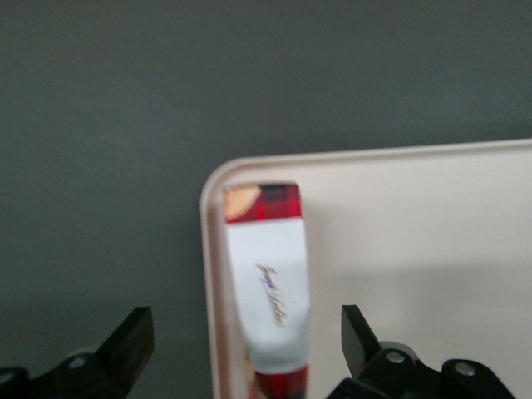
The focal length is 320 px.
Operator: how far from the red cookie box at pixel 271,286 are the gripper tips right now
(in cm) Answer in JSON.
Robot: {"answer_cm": 1.7}
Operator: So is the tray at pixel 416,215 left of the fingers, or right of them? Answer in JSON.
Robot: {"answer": "right"}
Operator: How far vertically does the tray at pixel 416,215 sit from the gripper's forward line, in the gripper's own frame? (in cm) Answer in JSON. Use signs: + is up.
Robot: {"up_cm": 3.0}
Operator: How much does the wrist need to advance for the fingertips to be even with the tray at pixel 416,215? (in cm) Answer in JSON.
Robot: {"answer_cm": 8.3}
